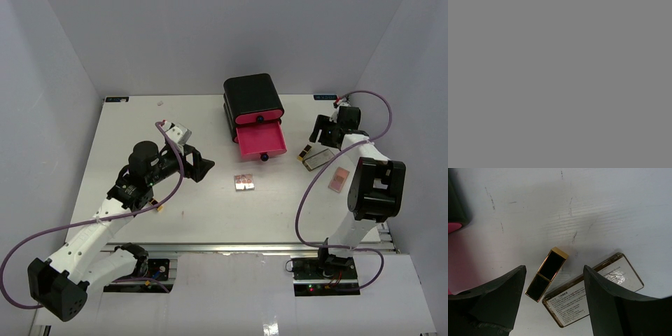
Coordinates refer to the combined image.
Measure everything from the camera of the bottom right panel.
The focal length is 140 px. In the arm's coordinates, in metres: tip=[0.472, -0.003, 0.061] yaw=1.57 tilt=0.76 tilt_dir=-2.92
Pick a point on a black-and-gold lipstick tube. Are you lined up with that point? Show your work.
Black-and-gold lipstick tube: at (546, 274)
Spot straight below the gripper: (558, 264)
Offset right in the image ≈ -0.016 m
Offset up in the image ≈ -0.013 m
Image right, in the arm's axes = (cos(yaw), sin(yaw)) = (cos(1.57), sin(1.57)) = (0.001, 1.000)
Image up, in the arm's axes = (-sin(yaw), cos(yaw)) = (-1.000, 0.001)
Move = offset right × image right + offset up × image up = -0.016 × (0.001, 1.000) + (-0.013) × (-1.000, 0.001) = (0.013, -0.016) m
Target = tip + move = (0.472, -0.003) + (0.013, -0.016) = (0.485, -0.019) m
Distance to move = √(0.013² + (-0.016)²) = 0.021 m
Lined up (within 0.02 m)? 0.021 ≥ 0.02, so no
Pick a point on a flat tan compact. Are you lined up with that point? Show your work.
Flat tan compact: at (568, 305)
Spot straight below the gripper: (558, 264)
Offset right in the image ≈ 0.012 m
Offset up in the image ≈ -0.059 m
Image right, in the arm's axes = (cos(yaw), sin(yaw)) = (cos(1.57), sin(1.57)) = (0.001, 1.000)
Image up, in the arm's axes = (-sin(yaw), cos(yaw)) = (-1.000, 0.001)
Move = offset right × image right + offset up × image up = 0.012 × (0.001, 1.000) + (-0.059) × (-1.000, 0.001) = (0.059, 0.012) m
Target = tip + move = (0.472, -0.003) + (0.059, 0.012) = (0.531, 0.009) m
Distance to move = √(0.059² + 0.012²) = 0.060 m
Lined up (within 0.02 m)? 0.060 ≥ 0.02, so no
